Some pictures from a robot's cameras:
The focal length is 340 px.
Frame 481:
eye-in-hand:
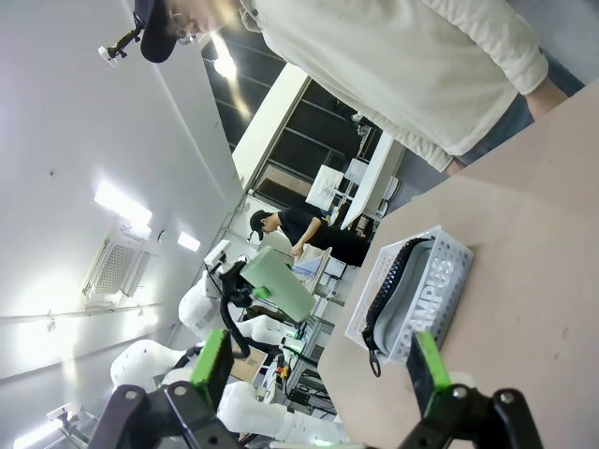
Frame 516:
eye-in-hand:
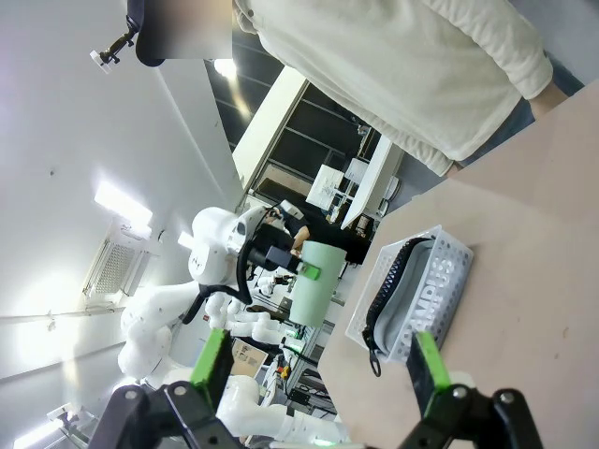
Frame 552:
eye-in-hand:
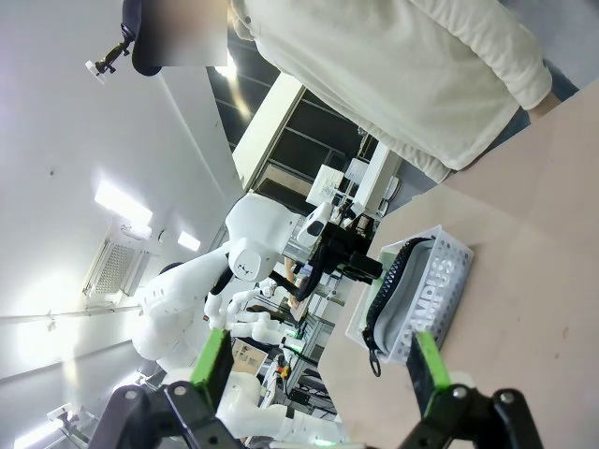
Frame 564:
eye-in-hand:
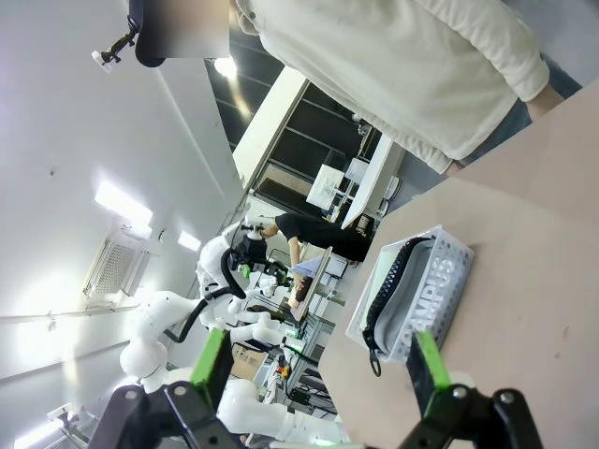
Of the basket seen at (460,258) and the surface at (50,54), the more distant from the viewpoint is the surface at (50,54).
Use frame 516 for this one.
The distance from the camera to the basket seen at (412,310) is 18 inches.
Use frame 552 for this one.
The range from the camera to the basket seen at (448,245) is 19 inches.
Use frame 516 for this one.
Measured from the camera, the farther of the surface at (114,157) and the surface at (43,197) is the surface at (114,157).
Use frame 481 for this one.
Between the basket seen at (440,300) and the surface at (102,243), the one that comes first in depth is the basket seen at (440,300).
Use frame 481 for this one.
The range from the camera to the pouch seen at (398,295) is 19 inches.
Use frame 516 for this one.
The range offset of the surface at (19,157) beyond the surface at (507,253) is 55 inches.
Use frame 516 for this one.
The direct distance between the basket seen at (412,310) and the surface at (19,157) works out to 101 inches.
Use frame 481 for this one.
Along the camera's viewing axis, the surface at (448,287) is 18 inches out.
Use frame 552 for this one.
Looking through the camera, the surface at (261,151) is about 207 inches away.
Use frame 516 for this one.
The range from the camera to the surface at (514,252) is 15 inches.
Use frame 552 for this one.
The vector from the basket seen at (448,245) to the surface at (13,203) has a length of 105 inches.
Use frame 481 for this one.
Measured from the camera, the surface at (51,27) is 60 inches away.
